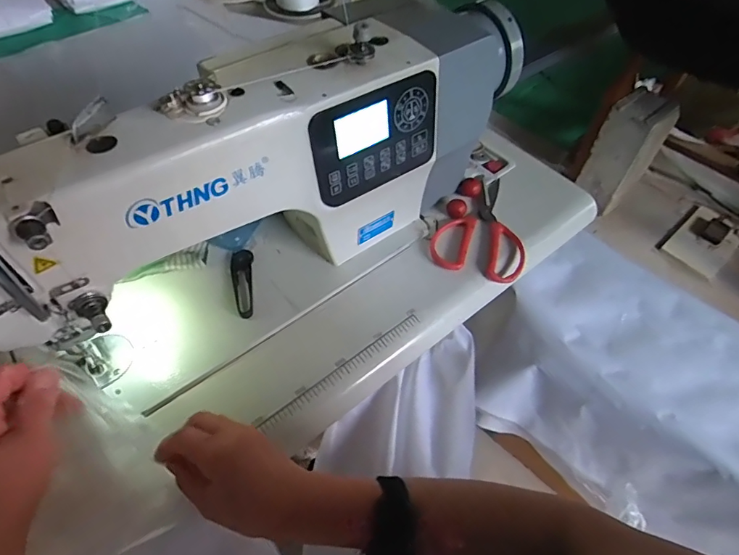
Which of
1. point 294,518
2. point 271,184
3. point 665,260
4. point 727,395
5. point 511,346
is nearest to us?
point 294,518

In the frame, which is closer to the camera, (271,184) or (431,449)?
(271,184)

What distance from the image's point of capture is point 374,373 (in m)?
0.51

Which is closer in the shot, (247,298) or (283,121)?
(283,121)

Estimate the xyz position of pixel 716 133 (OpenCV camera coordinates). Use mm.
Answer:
(1292, -534, 1675)

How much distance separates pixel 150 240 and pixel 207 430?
166mm

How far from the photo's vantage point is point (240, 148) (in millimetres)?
388

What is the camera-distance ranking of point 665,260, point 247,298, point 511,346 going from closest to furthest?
point 247,298 → point 511,346 → point 665,260

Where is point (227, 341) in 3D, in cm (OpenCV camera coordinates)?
(-15.6, 7.0, 51.3)

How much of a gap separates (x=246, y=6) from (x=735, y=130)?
171.7 centimetres

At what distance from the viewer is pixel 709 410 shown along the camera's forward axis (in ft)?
2.25

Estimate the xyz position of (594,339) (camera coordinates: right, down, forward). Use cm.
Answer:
(38.4, 10.7, 77.3)

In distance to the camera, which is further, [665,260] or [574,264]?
[665,260]

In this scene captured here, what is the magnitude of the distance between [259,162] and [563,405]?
26.69 inches

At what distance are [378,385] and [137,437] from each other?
23.2 centimetres

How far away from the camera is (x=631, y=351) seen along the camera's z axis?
75.2 cm

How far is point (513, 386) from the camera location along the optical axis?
0.88 meters

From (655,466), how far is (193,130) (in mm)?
828

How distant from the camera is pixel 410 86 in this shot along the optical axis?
455 millimetres

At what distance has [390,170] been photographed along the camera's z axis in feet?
1.64

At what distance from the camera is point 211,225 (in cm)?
41.6

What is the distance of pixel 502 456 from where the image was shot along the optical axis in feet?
3.86

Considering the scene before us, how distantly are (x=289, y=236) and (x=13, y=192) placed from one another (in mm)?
317
